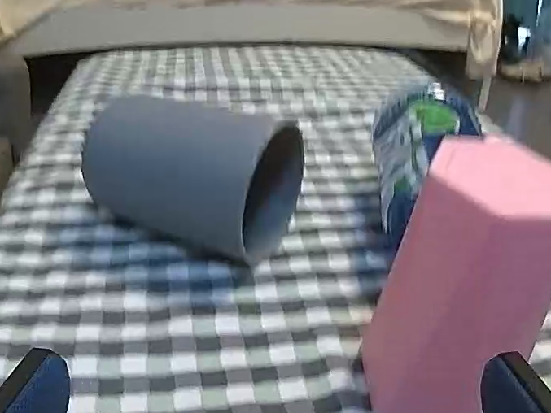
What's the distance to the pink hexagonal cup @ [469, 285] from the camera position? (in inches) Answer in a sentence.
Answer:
The distance between the lens and the pink hexagonal cup @ [469, 285] is 5.4 in.
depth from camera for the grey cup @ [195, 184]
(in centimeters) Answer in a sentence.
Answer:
The camera sees the grey cup @ [195, 184] at a depth of 21.9 cm.
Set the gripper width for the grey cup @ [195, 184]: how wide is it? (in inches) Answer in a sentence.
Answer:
The width of the grey cup @ [195, 184] is 2.7 in.
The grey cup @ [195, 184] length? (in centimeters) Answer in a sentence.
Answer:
Lengthwise, the grey cup @ [195, 184] comes in at around 11.8 cm.
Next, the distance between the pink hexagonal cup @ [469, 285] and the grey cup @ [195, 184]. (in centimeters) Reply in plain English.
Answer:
Straight-line distance, the pink hexagonal cup @ [469, 285] to the grey cup @ [195, 184]: 12.7 cm.
